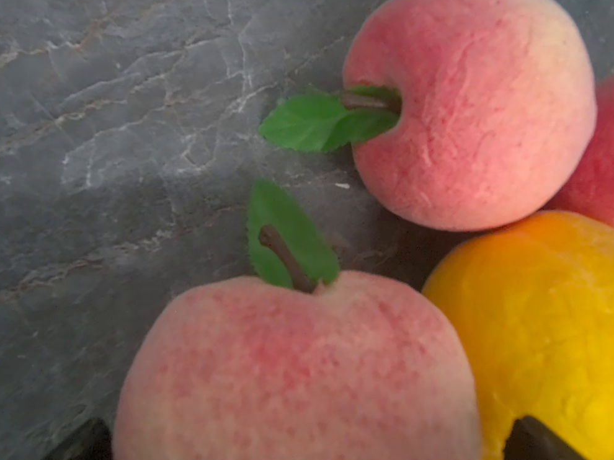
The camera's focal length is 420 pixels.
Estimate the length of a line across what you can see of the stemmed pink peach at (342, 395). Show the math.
Actual size ≈ 6.7 cm
Endpoints: (120, 395), (474, 395)
Size in pixels = 474 - 120 = 354 px
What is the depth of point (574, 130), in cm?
10.8
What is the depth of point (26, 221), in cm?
11.6
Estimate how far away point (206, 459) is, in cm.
6.5
